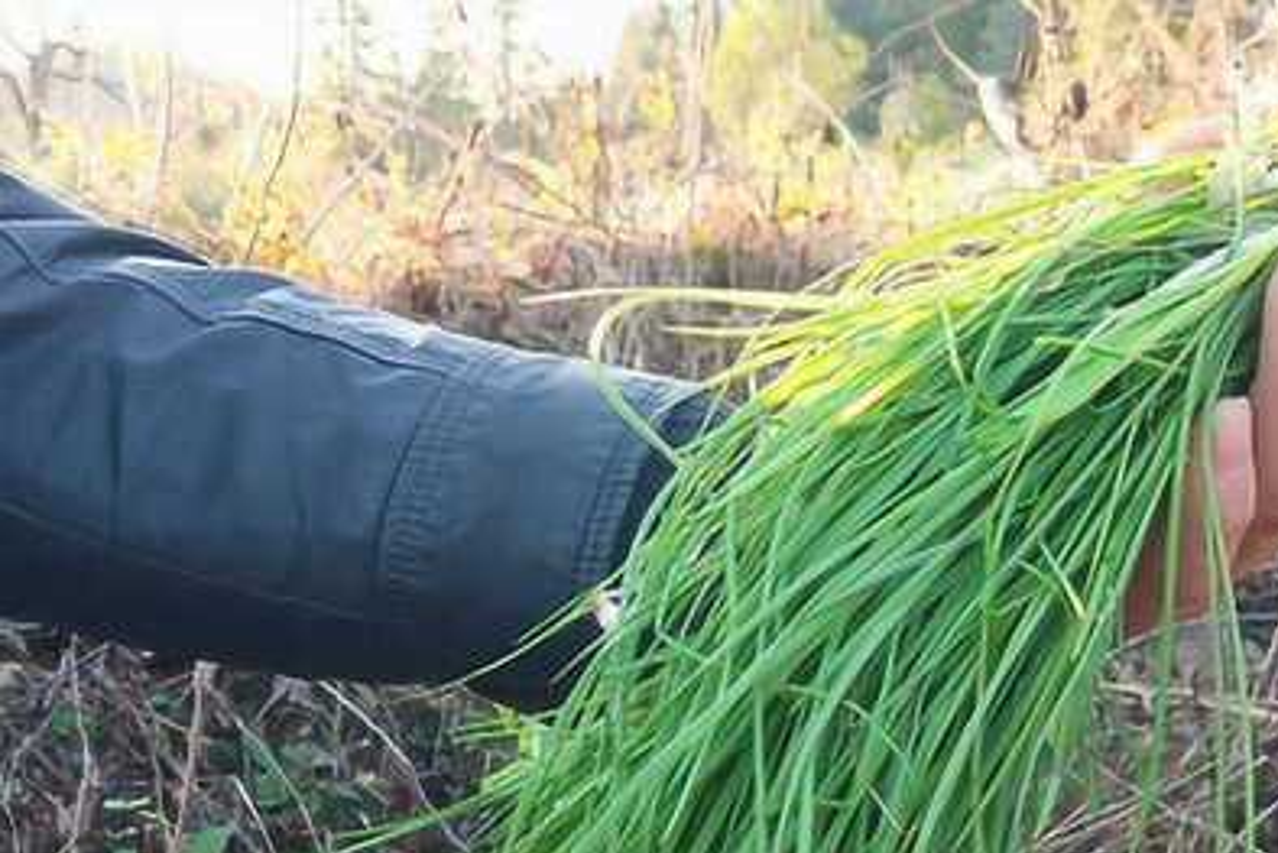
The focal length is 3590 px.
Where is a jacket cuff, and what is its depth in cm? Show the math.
Position in the image: (523, 507)
Edge pixels: (471, 682), (588, 364)
Apparent size = √((588 − 471)² + (682 − 364)²) = 339 px
Physical size ≈ 10.5 cm
Distance from the camera = focal length × physical size ÷ apparent size = 3590 × 10.5 ÷ 339 = 111.2 cm
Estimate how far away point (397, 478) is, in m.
1.120
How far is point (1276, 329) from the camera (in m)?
1.035
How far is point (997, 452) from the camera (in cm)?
99.6
